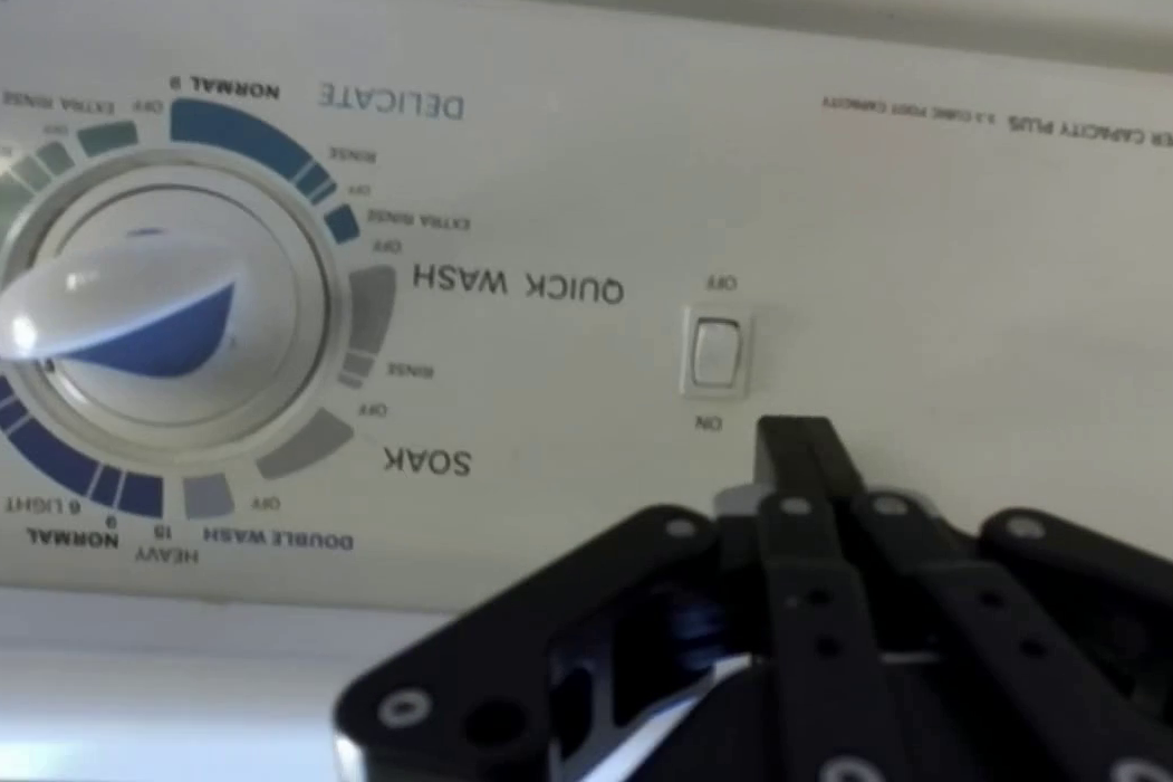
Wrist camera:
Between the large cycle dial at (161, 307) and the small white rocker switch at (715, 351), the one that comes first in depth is the large cycle dial.
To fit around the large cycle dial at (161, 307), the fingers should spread 6.5 centimetres.
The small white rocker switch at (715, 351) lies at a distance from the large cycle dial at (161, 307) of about 11.2 centimetres.
